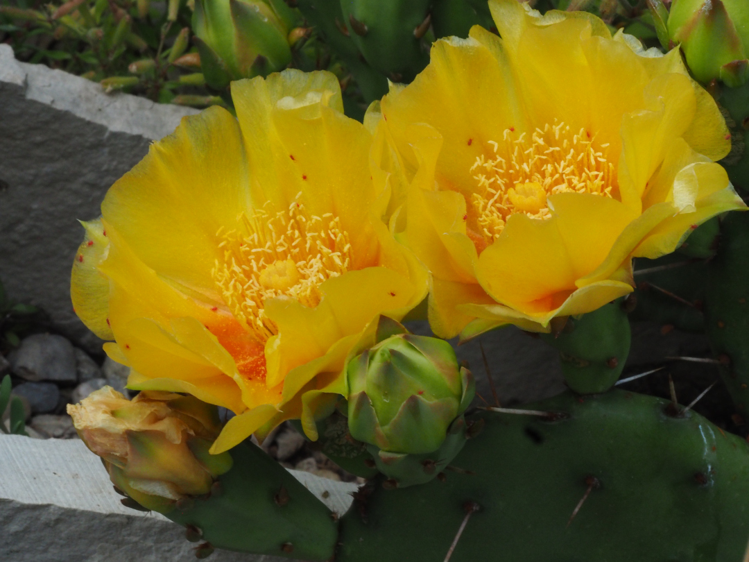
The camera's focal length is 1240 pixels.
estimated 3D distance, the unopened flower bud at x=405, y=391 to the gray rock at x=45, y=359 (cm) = 23
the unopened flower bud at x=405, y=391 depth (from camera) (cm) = 24
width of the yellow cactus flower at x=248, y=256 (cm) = 8
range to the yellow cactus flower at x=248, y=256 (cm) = 30
